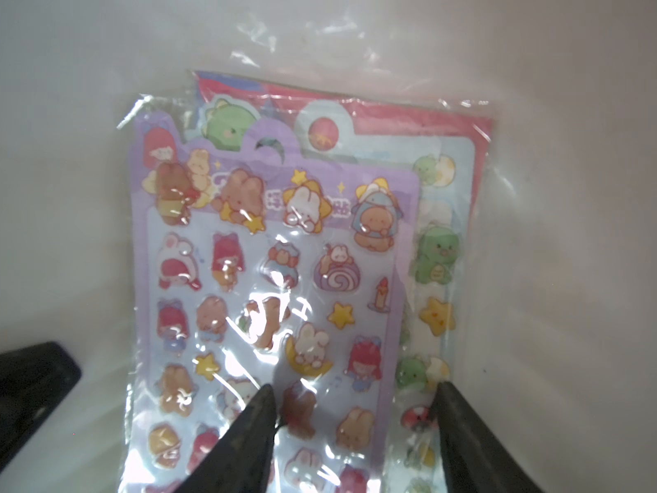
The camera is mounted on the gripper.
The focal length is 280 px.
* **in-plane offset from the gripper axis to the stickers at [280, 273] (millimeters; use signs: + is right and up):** -27, 39
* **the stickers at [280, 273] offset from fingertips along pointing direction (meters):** 0.014
